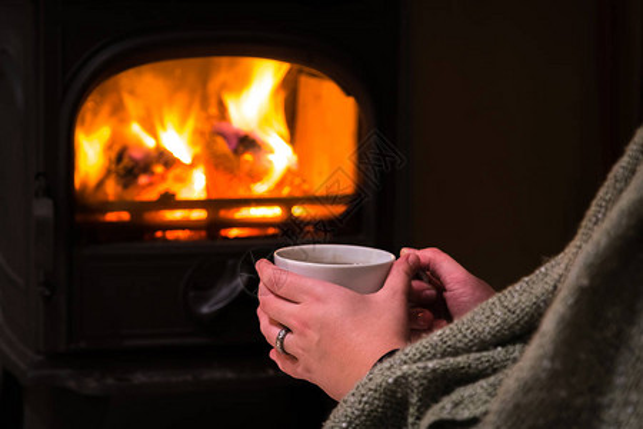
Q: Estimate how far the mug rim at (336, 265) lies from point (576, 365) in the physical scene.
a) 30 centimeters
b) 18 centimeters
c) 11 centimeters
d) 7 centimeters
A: a
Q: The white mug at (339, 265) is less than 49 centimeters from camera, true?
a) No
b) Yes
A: a
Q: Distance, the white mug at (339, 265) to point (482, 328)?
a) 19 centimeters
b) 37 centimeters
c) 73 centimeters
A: a
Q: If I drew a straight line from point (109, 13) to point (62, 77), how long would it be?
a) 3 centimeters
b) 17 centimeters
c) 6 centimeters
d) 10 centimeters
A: d
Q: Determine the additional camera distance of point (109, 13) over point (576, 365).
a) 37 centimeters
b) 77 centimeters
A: b
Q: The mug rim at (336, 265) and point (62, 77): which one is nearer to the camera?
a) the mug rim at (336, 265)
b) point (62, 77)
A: a
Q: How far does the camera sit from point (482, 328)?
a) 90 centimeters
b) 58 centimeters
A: a
